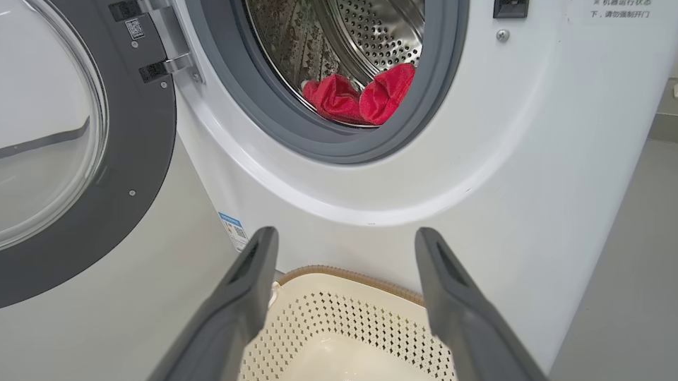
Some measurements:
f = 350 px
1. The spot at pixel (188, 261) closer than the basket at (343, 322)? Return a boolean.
False
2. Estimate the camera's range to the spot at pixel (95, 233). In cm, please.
About 47.5 centimeters
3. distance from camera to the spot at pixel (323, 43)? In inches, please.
About 25.0 inches
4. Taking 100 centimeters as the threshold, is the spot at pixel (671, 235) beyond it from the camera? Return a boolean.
False
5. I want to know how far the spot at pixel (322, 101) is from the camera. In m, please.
About 0.462 meters
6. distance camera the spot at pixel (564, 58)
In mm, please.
About 220 millimeters
